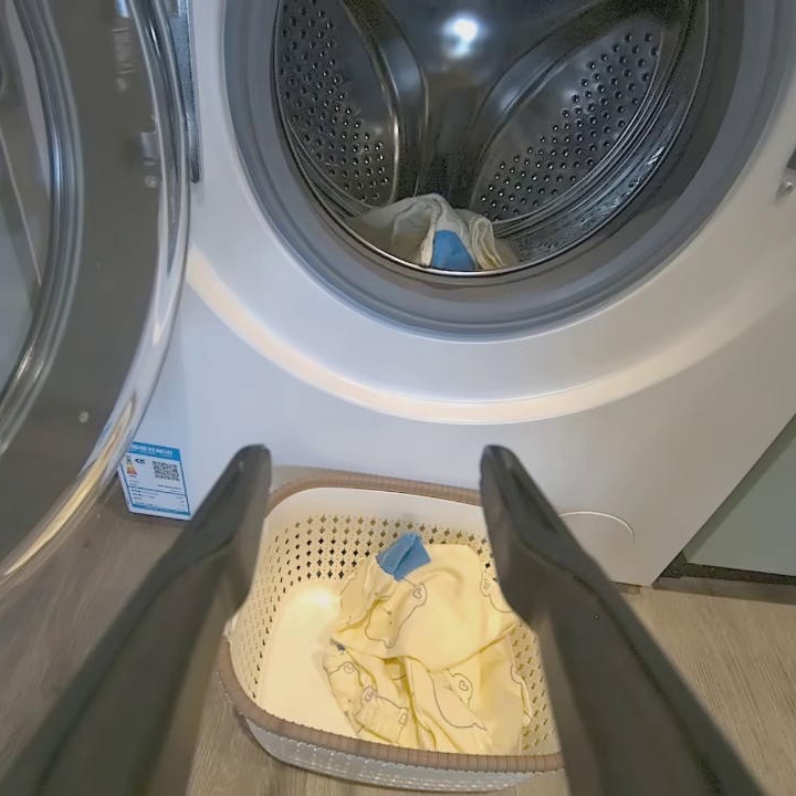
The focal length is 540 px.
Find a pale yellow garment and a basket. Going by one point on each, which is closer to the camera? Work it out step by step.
Pale yellow garment: at (420, 664), depth ≈ 47.5 cm
Basket: at (337, 517), depth ≈ 54.1 cm
Depths: 47.5 < 54.1
Answer: pale yellow garment
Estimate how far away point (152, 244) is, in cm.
23.0
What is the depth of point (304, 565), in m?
0.564
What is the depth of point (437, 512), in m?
0.530
